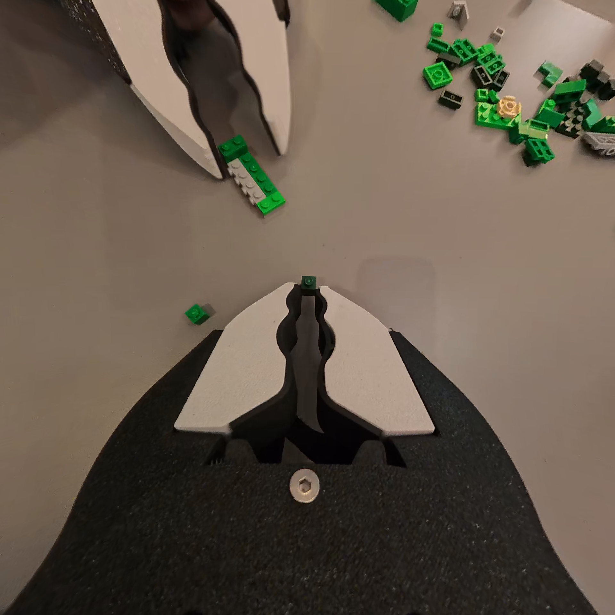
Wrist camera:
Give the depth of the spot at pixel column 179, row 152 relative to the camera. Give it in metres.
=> About 0.167 metres.
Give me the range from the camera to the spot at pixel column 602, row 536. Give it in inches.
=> About 5.7 inches.
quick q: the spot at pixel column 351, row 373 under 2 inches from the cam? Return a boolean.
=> False
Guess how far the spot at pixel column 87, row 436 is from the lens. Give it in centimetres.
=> About 13.5 centimetres.
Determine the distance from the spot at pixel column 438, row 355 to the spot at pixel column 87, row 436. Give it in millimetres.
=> About 200 millimetres.
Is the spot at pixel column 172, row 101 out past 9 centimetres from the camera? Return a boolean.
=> True
